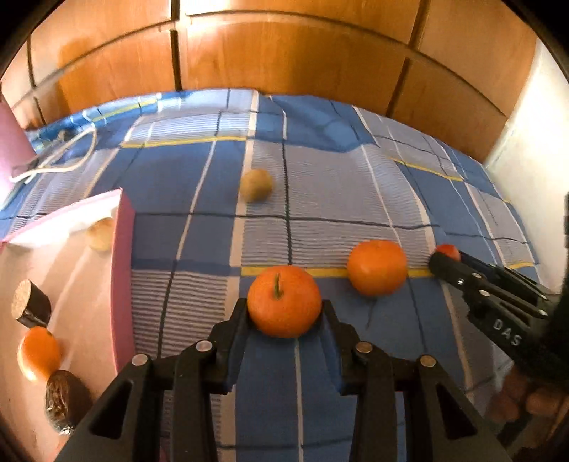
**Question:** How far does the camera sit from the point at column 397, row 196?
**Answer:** ~0.187 m.

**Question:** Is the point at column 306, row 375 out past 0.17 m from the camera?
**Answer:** No.

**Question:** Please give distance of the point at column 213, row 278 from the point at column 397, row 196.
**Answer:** ~0.177 m.

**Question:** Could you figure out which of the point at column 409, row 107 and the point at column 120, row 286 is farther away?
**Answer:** The point at column 409, row 107.

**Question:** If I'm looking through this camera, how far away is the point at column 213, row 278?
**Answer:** ~0.132 m.

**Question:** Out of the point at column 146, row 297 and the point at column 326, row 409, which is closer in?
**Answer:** The point at column 326, row 409.

